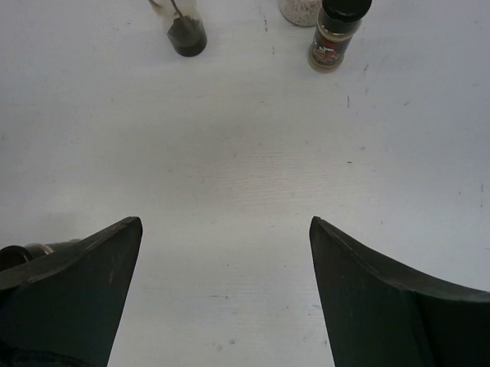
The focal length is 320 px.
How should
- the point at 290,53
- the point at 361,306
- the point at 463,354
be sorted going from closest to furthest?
the point at 463,354 < the point at 361,306 < the point at 290,53

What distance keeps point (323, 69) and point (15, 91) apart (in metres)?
0.377

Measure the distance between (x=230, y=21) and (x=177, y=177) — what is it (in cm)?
19.7

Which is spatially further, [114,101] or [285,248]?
[114,101]

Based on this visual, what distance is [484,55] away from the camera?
14.36 inches

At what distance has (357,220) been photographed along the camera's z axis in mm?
353

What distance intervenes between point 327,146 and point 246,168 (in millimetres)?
95

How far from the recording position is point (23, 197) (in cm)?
37.9

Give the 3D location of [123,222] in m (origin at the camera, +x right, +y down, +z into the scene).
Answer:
(-0.051, 0.016, 0.132)

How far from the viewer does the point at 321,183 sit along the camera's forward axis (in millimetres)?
360

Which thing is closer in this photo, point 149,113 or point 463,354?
point 463,354

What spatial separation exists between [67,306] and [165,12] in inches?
11.65

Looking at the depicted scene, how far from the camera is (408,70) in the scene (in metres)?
0.368

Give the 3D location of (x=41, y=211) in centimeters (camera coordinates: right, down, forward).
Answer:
(-24.4, 3.4, 37.6)

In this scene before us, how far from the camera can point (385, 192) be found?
0.355 metres

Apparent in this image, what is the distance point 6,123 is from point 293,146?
35.3 centimetres

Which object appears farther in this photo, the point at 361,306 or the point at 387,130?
the point at 387,130

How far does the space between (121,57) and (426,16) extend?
1.183 feet

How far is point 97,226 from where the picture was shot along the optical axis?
1.215 ft

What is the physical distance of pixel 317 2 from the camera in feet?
1.121

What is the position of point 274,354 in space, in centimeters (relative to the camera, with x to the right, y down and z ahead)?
(3.2, 18.5, 34.3)

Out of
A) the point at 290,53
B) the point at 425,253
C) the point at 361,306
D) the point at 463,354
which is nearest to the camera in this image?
the point at 463,354

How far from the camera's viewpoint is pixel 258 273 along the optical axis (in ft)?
1.160
